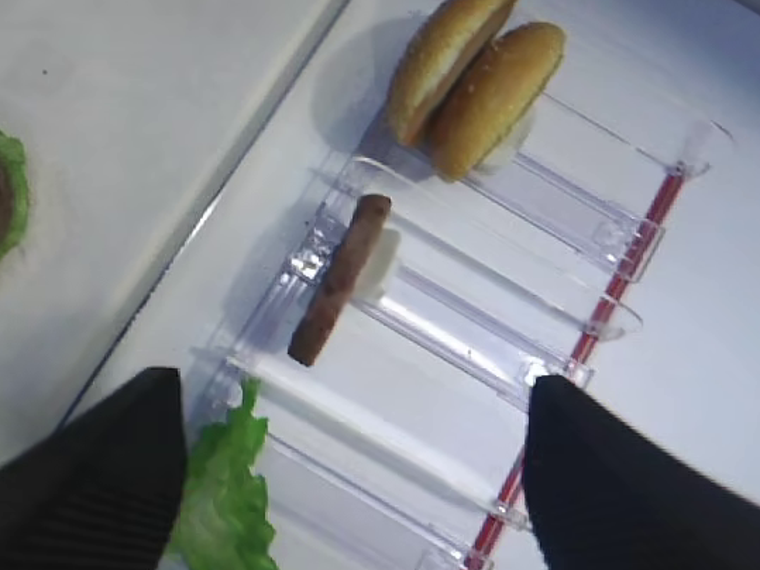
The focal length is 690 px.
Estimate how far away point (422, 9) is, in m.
0.422
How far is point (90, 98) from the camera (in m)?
0.391
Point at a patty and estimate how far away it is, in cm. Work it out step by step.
Location: (340, 280)
Endpoints: (298, 363), (382, 194)
Size in the image = √((382 - 298)² + (363 - 194)²) = 189 px
Real size ≈ 8.8 cm
Depth = focal length × real size / size in the image = 690 × 8.8 / 189 = 32.1 cm
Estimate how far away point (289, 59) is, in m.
0.407
